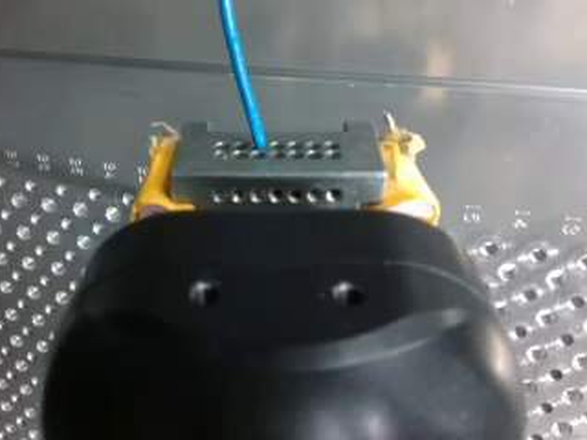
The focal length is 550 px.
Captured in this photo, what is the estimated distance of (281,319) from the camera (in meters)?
0.07

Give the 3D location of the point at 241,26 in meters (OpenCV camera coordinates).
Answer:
(-0.023, -0.085, 0.242)

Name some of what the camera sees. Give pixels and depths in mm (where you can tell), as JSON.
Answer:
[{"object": "grey connector", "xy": [274, 160], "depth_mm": 126}, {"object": "blue cable", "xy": [243, 76]}]

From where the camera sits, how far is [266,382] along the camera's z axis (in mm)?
67

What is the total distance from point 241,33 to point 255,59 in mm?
13

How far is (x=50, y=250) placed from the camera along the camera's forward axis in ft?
1.03

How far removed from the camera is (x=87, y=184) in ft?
0.96

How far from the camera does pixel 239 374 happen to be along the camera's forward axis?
6.7 cm

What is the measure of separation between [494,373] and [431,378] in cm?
1.2

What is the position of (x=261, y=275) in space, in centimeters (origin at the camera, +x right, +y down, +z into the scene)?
(-0.5, 0.8, 8.0)

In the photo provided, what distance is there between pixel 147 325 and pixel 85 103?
23.1 centimetres

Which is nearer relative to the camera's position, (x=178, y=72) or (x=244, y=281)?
(x=244, y=281)

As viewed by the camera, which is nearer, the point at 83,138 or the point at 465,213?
the point at 465,213

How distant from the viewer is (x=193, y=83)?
25.7 centimetres

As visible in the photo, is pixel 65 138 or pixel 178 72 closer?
pixel 178 72

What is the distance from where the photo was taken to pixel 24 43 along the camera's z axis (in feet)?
0.88

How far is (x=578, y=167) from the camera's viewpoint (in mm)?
233

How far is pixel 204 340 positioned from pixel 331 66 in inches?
7.50
